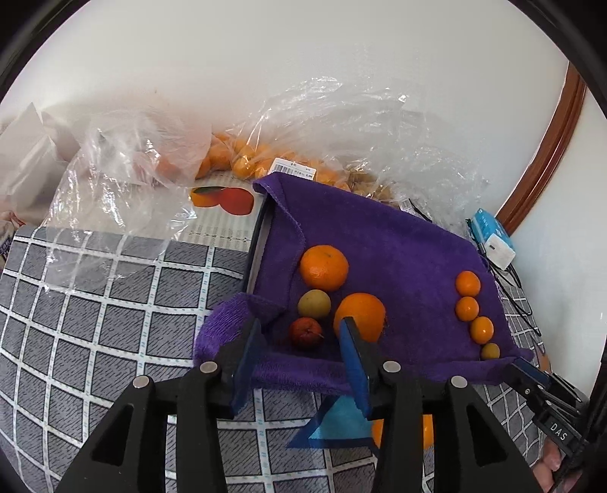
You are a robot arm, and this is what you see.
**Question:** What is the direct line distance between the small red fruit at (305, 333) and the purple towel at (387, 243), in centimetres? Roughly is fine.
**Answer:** 18

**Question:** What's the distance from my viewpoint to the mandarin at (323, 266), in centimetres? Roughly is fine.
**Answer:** 19

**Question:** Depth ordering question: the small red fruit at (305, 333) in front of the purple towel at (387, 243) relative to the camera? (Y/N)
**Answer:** Y

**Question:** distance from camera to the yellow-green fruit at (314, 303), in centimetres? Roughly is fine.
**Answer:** 17

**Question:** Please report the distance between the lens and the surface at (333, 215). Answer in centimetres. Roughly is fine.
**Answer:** 27

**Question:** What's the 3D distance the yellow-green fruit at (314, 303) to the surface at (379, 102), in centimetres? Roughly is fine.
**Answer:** 26

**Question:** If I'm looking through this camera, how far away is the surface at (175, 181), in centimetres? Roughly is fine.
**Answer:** 18

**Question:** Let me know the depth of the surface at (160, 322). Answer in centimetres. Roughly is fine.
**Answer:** 14

